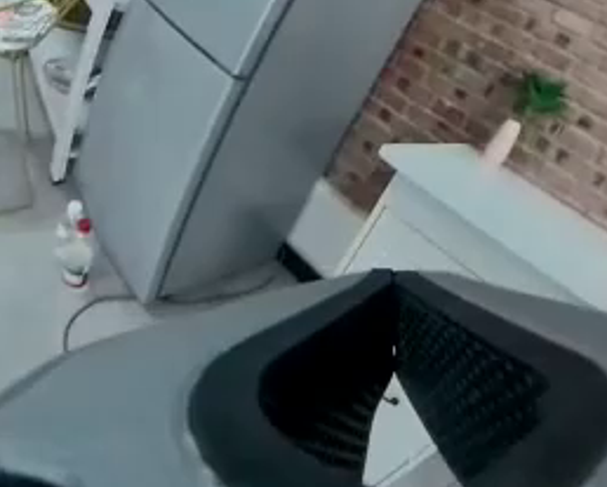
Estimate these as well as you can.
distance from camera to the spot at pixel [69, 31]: 149cm
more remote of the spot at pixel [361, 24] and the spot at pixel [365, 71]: The spot at pixel [365, 71]
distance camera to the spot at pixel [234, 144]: 75cm
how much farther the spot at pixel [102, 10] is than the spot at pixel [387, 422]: 14cm
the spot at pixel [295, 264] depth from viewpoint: 135cm
